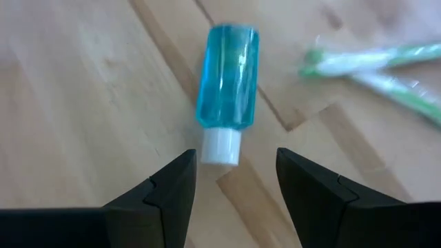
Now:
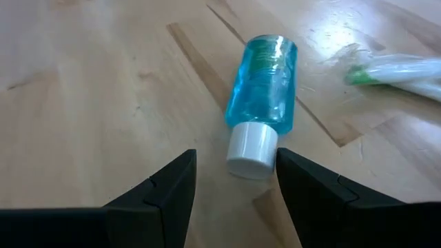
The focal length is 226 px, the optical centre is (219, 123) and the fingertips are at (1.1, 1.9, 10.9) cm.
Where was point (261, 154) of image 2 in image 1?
[231, 157]
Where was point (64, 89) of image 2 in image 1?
[32, 83]
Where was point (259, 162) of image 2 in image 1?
[230, 164]
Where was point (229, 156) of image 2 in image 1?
[205, 158]
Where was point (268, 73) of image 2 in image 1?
[235, 77]
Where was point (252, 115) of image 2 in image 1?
[221, 120]
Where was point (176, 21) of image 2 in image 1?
out of view
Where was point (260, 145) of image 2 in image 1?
[229, 150]
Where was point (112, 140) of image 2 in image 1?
[93, 134]
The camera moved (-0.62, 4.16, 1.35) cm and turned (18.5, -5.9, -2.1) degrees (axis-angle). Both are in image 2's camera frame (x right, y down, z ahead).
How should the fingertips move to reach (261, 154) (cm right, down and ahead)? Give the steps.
Same point in image 1: (231, 157)
Lens distortion: small
Without the rotation = (231, 157) rotated by (-18.5, 5.9, 2.1) degrees = (255, 240)
Shift in y = 240 - 154 = 86 px
Pixels from centre = 240 - 123 = 117 px
Depth = (focal length · move down - pixels from centre · move ahead) / shift = (226 · 4.16 - 117 · 1.35) / 86 = (940.16 - 157.95) / 86 = 782.21 / 86 = 9.1 cm
Right of the camera = (x - centre x) · depth / focal length = (261 - 219) · 9.1 / 226 = 1.7 cm
Down from the camera = (y - centre y) · depth / focal length = (154 - 123) · 9.1 / 226 = 1.2 cm
Offset = (right, down, depth) - fingertips = (1.7, 1.2, 9.1) - (1.1, 1.9, 10.9) = (0.6, -0.7, -1.8) cm
Is that point where the fingertips would close? maybe
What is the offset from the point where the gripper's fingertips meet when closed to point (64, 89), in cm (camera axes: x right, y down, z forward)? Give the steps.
Same point in image 1: (32, 83)
Lens distortion: small
Without the rotation = (32, 83) rotated by (-18.5, 5.9, 2.1) degrees = (70, 151)
Shift in y = 151 - 89 = 62 px
Pixels from centre = 151 - 123 = 28 px
Depth = (focal length · move down - pixels from centre · move ahead) / shift = (226 · 4.16 - 28 · 1.35) / 62 = (940.16 - 37.8) / 62 = 902.36 / 62 = 14.6 cm
Right of the camera ≈ -10.2 cm
Down from the camera ≈ -2.2 cm
Offset = (right, down, depth) - fingertips = (-10.2, -2.2, 14.6) - (1.1, 1.9, 10.9) = (-11.3, -4.1, 3.7) cm
Is that point where the fingertips would close? no
